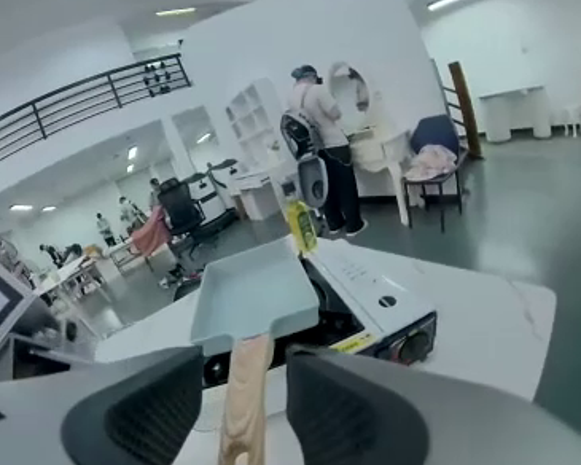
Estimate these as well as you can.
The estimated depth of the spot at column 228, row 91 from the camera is 3.51m.
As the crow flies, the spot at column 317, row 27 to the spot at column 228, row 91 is 1.97m.
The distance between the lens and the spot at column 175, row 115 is 4.14m.
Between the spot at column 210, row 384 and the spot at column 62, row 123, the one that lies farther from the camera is the spot at column 62, row 123.
